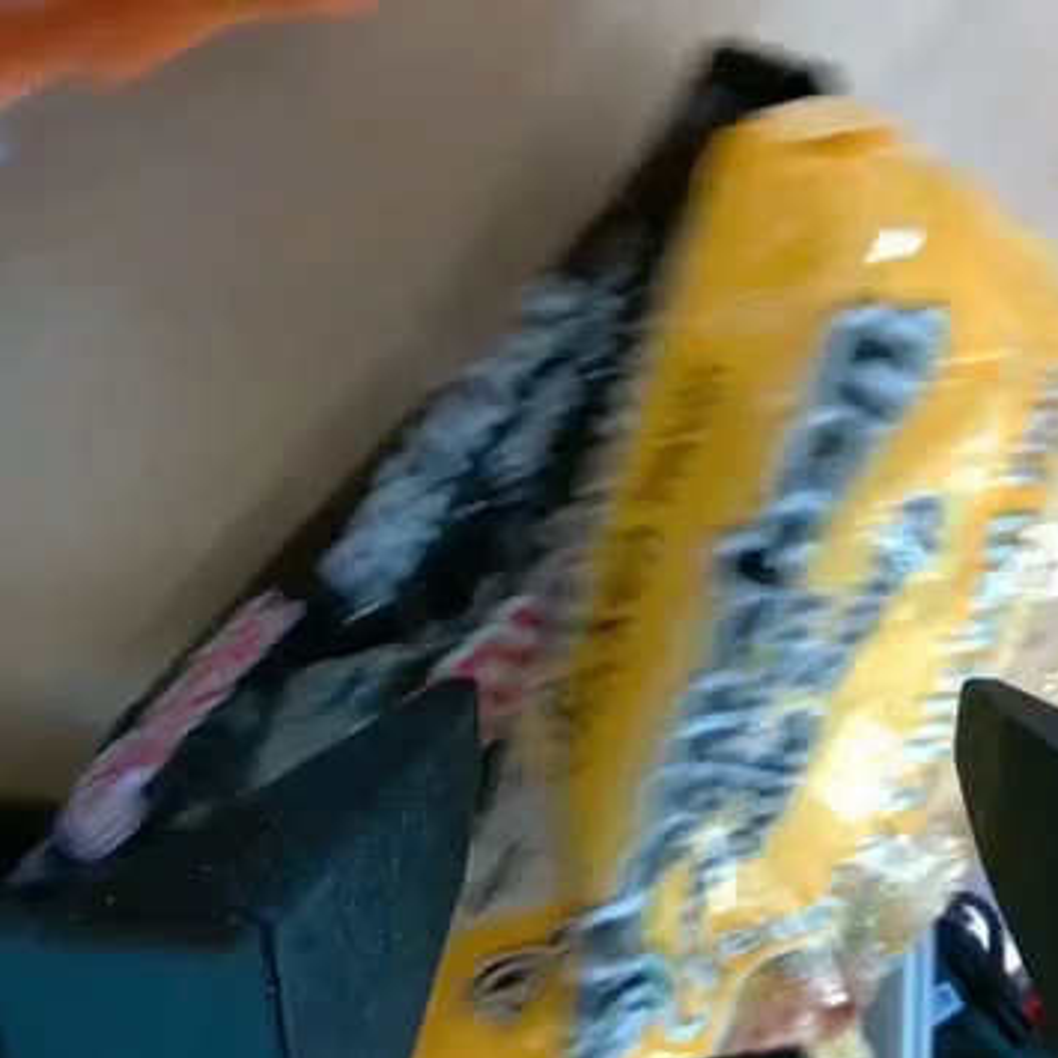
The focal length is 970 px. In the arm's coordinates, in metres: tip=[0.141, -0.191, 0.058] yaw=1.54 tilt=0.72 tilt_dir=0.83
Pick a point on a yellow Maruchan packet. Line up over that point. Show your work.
Yellow Maruchan packet: at (898, 505)
Where the gripper would land: (714, 714)
Offset right in the image ≈ 0.026 m
Offset up in the image ≈ 0.018 m
Image right, in the arm's axes = (cos(yaw), sin(yaw)) = (cos(1.54), sin(1.54)) = (0.031, 1.000)
Image up, in the arm's axes = (-sin(yaw), cos(yaw)) = (-1.000, 0.031)
Move = offset right * image right + offset up * image up = 0.026 * (0.031, 1.000) + 0.018 * (-1.000, 0.031) = (-0.017, 0.027) m
New position = tip + move = (0.141, -0.191) + (-0.017, 0.027) = (0.124, -0.164) m
Length of the move = sqrt((-0.017)^2 + 0.027^2) = 0.032 m
Already lined up (within 0.02 m)? 0.032 >= 0.02, so no
